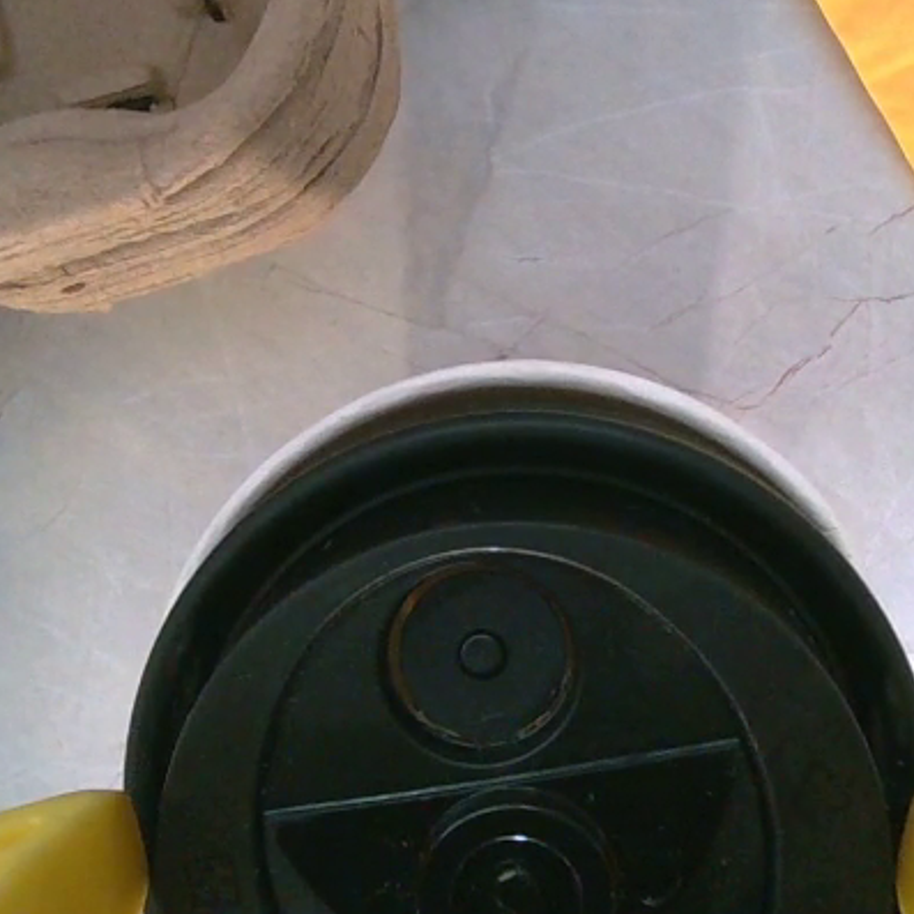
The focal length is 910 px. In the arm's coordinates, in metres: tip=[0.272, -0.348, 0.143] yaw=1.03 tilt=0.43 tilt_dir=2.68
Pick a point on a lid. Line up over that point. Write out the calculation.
Lid: pixel (530, 744)
Going straight down, the gripper lands at: (521, 842)
Offset right in the picture ~ 0.001 m
Offset up in the picture ~ 0.012 m
Picture right, in the arm's axes = (cos(yaw), sin(yaw)) = (cos(1.03), sin(1.03)) = (0.515, 0.857)
Picture up, in the arm's axes = (-sin(yaw), cos(yaw)) = (-0.857, 0.515)
Move = offset right * picture right + offset up * picture up = 0.001 * (0.515, 0.857) + 0.012 * (-0.857, 0.515) = (-0.010, 0.007) m
Goal = tip + move = (0.272, -0.348) + (-0.010, 0.007) = (0.262, -0.341) m
Length of the move = sqrt((-0.010)**2 + 0.007**2) = 0.012 m
Lined up before moving (within 0.02 m)? 0.012 < 0.02, so yes
